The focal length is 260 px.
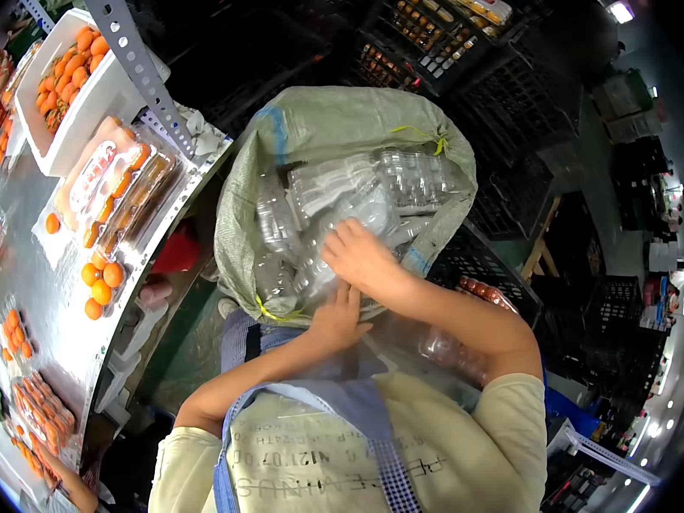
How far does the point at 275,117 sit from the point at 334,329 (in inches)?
13.63

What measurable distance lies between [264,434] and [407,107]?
566mm

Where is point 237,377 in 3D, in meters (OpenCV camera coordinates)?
(-0.144, 0.169, 0.318)

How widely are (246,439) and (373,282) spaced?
23.2 cm

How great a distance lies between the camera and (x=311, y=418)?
0.241 meters

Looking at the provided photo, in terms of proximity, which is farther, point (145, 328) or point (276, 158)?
point (145, 328)

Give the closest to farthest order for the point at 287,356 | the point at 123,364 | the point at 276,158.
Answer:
the point at 287,356, the point at 276,158, the point at 123,364

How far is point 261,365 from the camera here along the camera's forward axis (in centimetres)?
33.4

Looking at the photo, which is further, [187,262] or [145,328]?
[187,262]

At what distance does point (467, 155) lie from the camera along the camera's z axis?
47.6 cm

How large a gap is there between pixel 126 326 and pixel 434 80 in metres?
1.438

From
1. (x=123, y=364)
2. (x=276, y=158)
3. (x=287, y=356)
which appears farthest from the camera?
(x=123, y=364)

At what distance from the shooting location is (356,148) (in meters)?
0.486

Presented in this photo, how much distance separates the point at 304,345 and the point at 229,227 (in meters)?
0.206

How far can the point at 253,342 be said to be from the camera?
499 mm

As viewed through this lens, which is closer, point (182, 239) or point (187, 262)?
point (182, 239)

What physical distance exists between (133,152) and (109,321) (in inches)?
13.80

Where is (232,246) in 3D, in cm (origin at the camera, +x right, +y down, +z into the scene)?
(-16.6, -1.5, 37.7)

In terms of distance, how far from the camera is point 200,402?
0.929ft

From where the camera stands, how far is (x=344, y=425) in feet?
0.765

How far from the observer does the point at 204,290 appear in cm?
127.1

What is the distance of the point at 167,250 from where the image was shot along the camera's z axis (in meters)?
0.774

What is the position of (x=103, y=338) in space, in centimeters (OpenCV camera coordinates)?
(-50.7, 17.8, 36.9)
